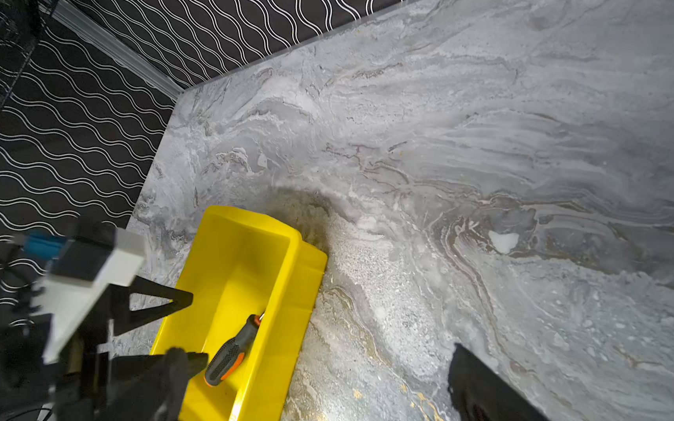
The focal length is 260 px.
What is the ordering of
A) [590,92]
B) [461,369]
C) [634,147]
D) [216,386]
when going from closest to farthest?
[461,369]
[634,147]
[590,92]
[216,386]

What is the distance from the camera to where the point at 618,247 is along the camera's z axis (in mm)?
203

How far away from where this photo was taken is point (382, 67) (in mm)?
376

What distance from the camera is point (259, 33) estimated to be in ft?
1.798

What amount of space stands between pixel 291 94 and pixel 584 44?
1.231 ft

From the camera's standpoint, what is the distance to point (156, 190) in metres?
0.630

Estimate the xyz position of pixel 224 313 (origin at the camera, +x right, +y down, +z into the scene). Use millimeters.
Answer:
(-165, 141, 376)

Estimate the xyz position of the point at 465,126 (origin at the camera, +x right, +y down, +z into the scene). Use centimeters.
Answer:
(13.4, -8.2, 28.9)

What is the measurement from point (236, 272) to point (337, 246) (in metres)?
0.173

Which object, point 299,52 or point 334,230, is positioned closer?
point 334,230

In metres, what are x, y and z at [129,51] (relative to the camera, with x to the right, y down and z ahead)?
(-0.560, -0.401, 0.682)

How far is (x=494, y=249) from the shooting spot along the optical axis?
0.240 meters

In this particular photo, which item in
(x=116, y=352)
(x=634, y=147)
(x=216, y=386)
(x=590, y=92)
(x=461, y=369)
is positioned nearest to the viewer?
(x=461, y=369)

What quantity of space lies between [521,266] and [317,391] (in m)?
0.225

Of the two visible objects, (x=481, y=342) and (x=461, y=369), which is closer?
(x=461, y=369)

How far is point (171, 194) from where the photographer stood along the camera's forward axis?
58.4cm

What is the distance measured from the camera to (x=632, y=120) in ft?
0.732

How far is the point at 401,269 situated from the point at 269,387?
0.174 meters

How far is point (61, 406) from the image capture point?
0.167m

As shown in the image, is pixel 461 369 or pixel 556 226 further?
pixel 556 226

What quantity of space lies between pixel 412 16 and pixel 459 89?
14.9 centimetres

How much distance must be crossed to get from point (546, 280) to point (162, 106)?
0.962 meters

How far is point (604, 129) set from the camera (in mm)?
229
